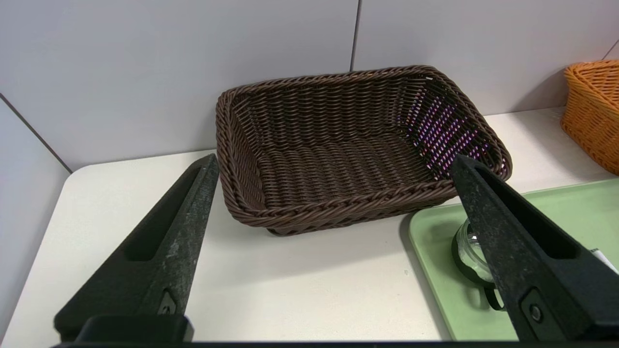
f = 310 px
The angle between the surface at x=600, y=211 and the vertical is 89 deg.
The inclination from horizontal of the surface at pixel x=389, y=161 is 0 deg.
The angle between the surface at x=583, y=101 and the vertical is 25 deg.
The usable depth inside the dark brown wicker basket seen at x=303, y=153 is 0.095 m.
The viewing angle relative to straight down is 39 deg.
